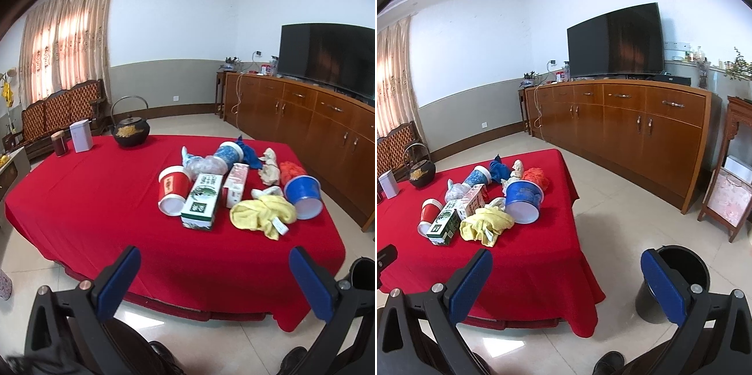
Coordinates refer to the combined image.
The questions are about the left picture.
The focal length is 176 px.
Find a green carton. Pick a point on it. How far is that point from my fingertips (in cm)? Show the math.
Where the fingertips would meet: at (212, 242), depth: about 13.1 cm
Green carton: at (202, 200), depth: about 31.7 cm
Forward = object depth - fingertip depth = 31.7 - 13.1 = 18.6 cm
Right of the fingertips: about -1.8 cm
Down from the fingertips: about -2.7 cm
Total distance = sqrt(forward^2 + right^2 + down^2) = sqrt(18.6^2 + (-1.8)^2 + (-2.7)^2) = 18.9 cm
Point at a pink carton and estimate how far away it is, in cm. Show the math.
Position in the image: (235, 184)
Edge pixels: (224, 183), (244, 188)
Span in the image = sqrt((244 - 224)^2 + (188 - 183)^2) = 21 px
Actual span: about 3.9 cm
Depth = focal length * actual span / span in the image = 176 * 3.9 / 21 = 32.7 cm
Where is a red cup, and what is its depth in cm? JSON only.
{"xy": [172, 189], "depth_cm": 31.4}
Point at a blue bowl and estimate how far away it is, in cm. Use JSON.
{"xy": [303, 192], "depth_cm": 30.3}
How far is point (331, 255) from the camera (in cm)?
26.7
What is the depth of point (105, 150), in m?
0.569
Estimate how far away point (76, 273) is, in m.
0.502
